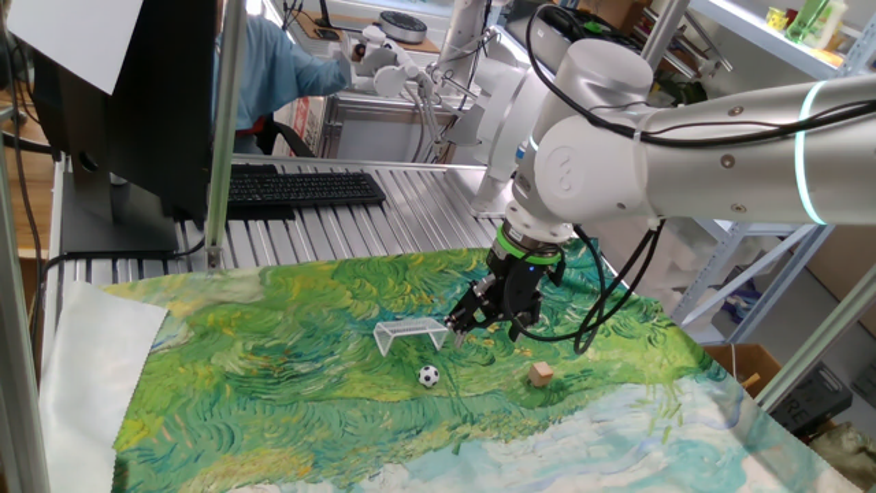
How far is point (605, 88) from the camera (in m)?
0.623
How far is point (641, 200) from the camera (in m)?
0.509
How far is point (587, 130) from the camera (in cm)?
53.3
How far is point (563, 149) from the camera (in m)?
0.551
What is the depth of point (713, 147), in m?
0.450
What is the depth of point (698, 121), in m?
0.465
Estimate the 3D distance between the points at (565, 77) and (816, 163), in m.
0.318
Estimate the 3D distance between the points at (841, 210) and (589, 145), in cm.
19.3
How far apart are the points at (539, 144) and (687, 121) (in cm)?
14.1
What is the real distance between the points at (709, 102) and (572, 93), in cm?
20.3
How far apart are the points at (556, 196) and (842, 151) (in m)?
0.230
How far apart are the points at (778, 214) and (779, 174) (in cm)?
3.6
